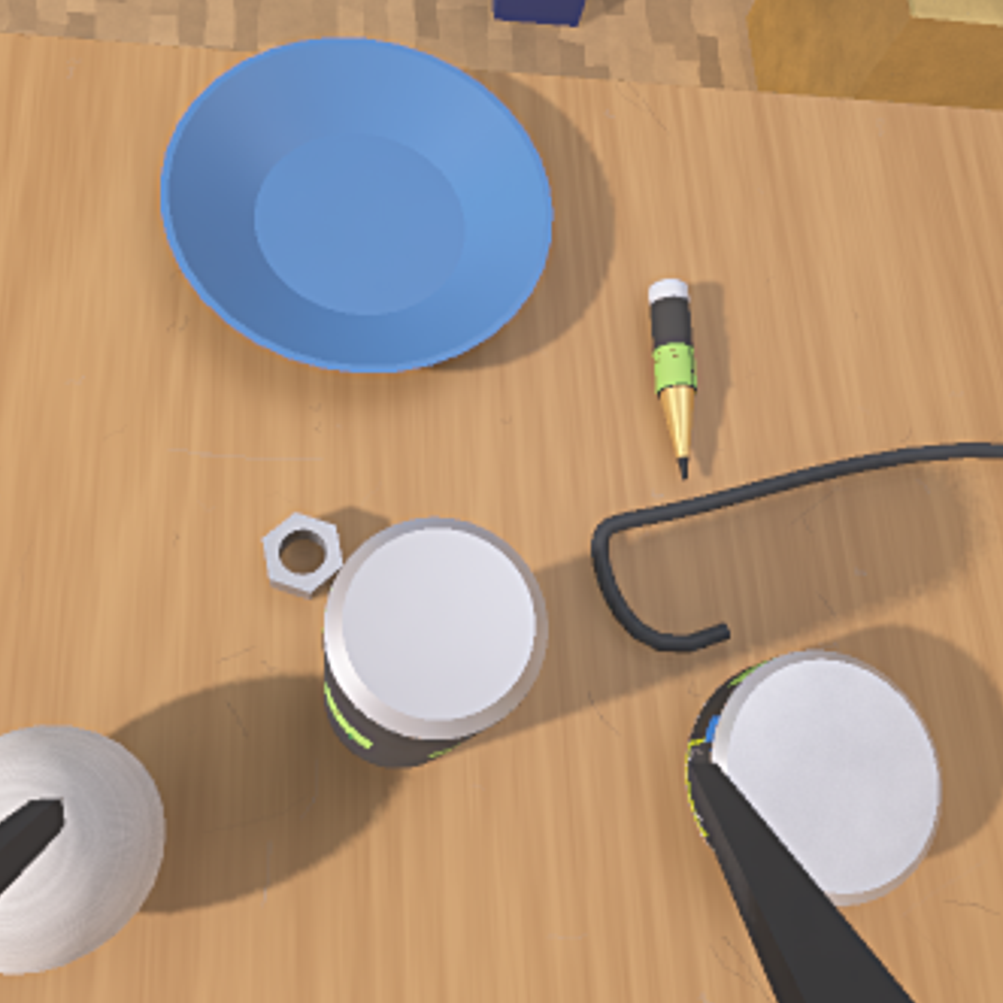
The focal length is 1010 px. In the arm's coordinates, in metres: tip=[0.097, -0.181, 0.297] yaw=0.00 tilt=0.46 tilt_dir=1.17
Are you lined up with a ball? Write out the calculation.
Ball: pixel (74, 868)
Where the gripper would land: (347, 810)
Offset right in the picture ≈ -0.073 m
Offset up in the picture ≈ -0.011 m
Picture right, in the arm's axes = (cos(yaw), sin(yaw)) = (cos(0.00), sin(0.00)) = (1.000, 0.000)
Picture up, in the arm's axes = (-sin(yaw), cos(yaw)) = (0.000, 1.000)
Move = offset right × picture right + offset up × picture up = -0.073 × (1.000, 0.000) + (-0.011) × (0.000, 1.000) = (-0.073, -0.011) m
Goal = tip + move = (0.097, -0.181) + (-0.073, -0.011) = (0.024, -0.192) m
Distance to move = √((-0.073)² + (-0.011)²) = 0.074 m
Lined up (within 0.02 m)? 0.074 ≥ 0.02, so no
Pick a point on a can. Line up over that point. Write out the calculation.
Can: pixel (428, 640)
Where the gripper would land: (347, 810)
Offset right in the picture ≈ 0.016 m
Offset up in the picture ≈ 0.034 m
Picture right, in the arm's axes = (cos(yaw), sin(yaw)) = (cos(0.00), sin(0.00)) = (1.000, 0.000)
Picture up, in the arm's axes = (-sin(yaw), cos(yaw)) = (0.000, 1.000)
Move = offset right × picture right + offset up × picture up = 0.016 × (1.000, 0.000) + 0.034 × (0.000, 1.000) = (0.016, 0.034) m
Goal = tip + move = (0.097, -0.181) + (0.016, 0.034) = (0.113, -0.147) m
Distance to move = √(0.016² + 0.034²) = 0.038 m
Already lined up (within 0.02 m)? 0.038 ≥ 0.02, so no
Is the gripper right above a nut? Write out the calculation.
Nut: pixel (292, 534)
Where the gripper would land: (347, 810)
Offset right in the picture ≈ -0.019 m
Offset up in the picture ≈ 0.095 m
Picture right, in the arm's axes = (cos(yaw), sin(yaw)) = (cos(0.00), sin(0.00)) = (1.000, 0.000)
Picture up, in the arm's axes = (-sin(yaw), cos(yaw)) = (0.000, 1.000)
Move = offset right × picture right + offset up × picture up = -0.019 × (1.000, 0.000) + 0.095 × (0.000, 1.000) = (-0.019, 0.095) m
Goal = tip + move = (0.097, -0.181) + (-0.019, 0.095) = (0.078, -0.086) m
Distance to move = √((-0.019)² + 0.095²) = 0.097 m
Lined up (within 0.02 m)? 0.097 ≥ 0.02, so no
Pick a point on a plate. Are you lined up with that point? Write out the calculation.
Plate: pixel (356, 204)
Where the gripper would land: (347, 810)
Offset right in the picture ≈ 0.004 m
Offset up in the picture ≈ 0.236 m
Picture right, in the arm's axes = (cos(yaw), sin(yaw)) = (cos(0.00), sin(0.00)) = (1.000, 0.000)
Picture up, in the arm's axes = (-sin(yaw), cos(yaw)) = (0.000, 1.000)
Move = offset right × picture right + offset up × picture up = 0.004 × (1.000, 0.000) + 0.236 × (0.000, 1.000) = (0.004, 0.236) m
Goal = tip + move = (0.097, -0.181) + (0.004, 0.236) = (0.101, 0.055) m
Distance to move = √(0.004² + 0.236²) = 0.236 m
Lined up (within 0.02 m)? 0.236 ≥ 0.02, so no
